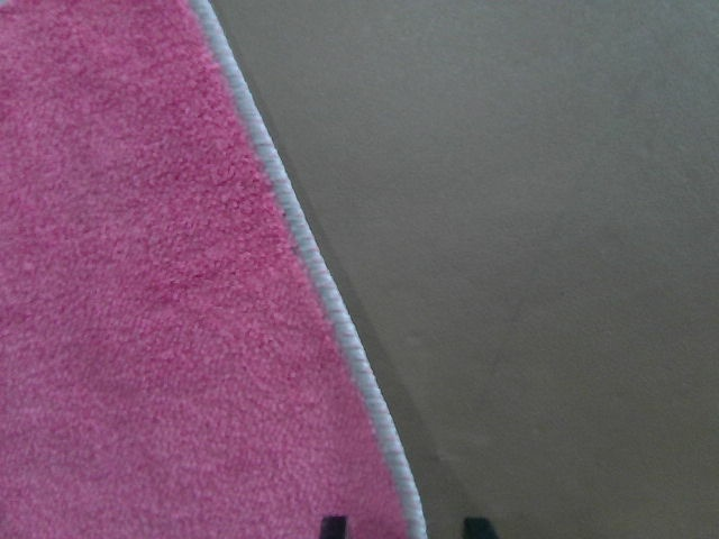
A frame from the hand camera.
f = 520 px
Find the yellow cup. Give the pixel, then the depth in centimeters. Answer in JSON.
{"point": null, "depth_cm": null}
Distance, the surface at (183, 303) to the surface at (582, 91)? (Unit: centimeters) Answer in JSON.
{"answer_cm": 14.0}
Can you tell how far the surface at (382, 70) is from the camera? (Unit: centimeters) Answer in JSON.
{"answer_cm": 16.6}
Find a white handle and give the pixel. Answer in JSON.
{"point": null}
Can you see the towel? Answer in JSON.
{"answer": true}
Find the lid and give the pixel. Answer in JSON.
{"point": null}
